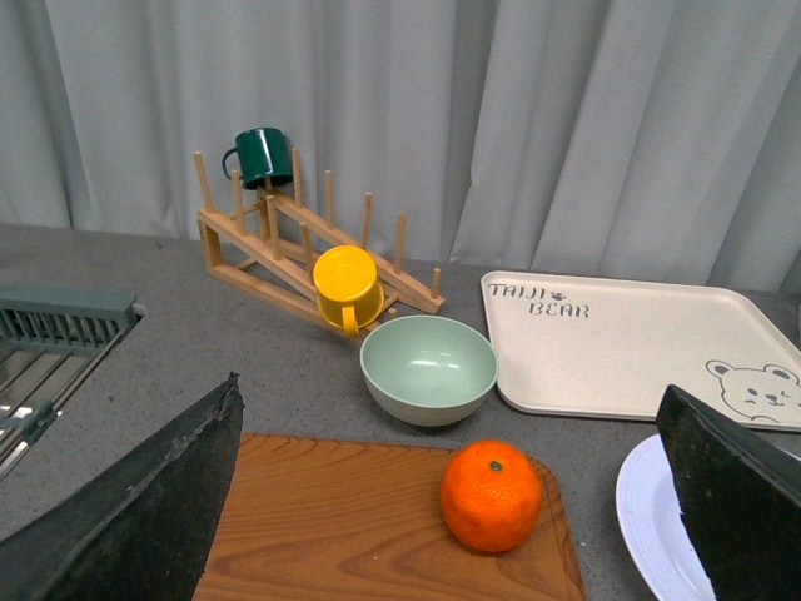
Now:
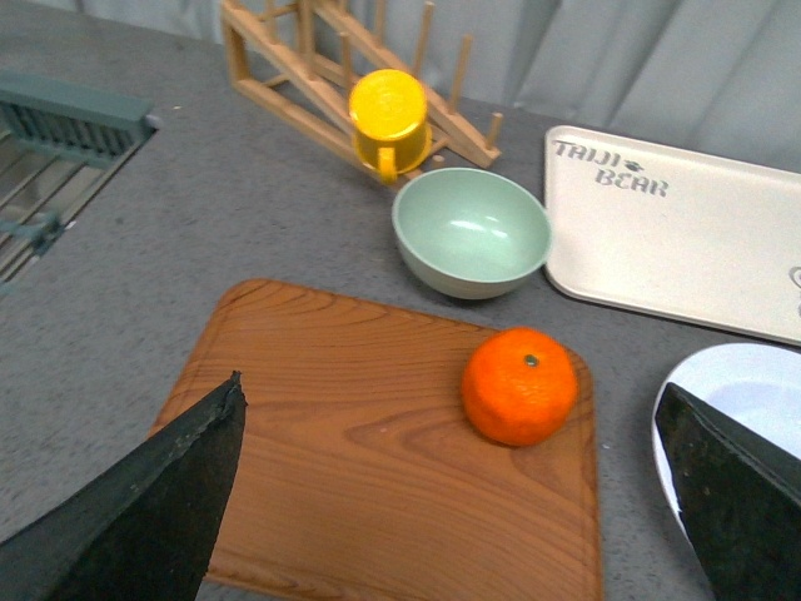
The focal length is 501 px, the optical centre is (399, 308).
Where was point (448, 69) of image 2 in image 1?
[391, 239]
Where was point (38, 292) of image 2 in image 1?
[33, 474]
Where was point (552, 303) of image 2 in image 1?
[510, 420]
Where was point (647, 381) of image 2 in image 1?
[607, 477]
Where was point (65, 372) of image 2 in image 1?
hidden
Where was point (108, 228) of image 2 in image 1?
[100, 406]
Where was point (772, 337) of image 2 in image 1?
hidden
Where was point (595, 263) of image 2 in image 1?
[541, 381]
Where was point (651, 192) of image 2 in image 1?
[576, 315]
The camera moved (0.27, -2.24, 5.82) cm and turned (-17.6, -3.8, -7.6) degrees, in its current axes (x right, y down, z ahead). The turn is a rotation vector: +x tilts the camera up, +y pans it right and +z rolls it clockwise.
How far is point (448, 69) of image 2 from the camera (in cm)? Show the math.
Same point in image 1: (391, 239)
Lens distortion: small
Corrected for the turn = (391, 239) rotated by (17.6, 3.8, 7.6) degrees = (446, 72)
Parallax in y = 72 - 69 = 3 px, too small to triangulate
Estimated depth: about 62.8 cm
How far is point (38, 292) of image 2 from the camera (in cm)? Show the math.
Same point in image 1: (33, 474)
Lens distortion: small
Corrected for the turn = (33, 474) rotated by (17.6, 3.8, 7.6) degrees = (86, 268)
Parallax in x = 86 - 38 = 48 px
Pixels from centre = 86 - 399 = -313 px
Depth = (focal length * move right - pixels from centre * move ahead) / parallax = (501 * 0.27 - (-313) * 5.82) / 48 = (135.27 - (-1821.66)) / 48 = 1956.93 / 48 = 40.8 cm
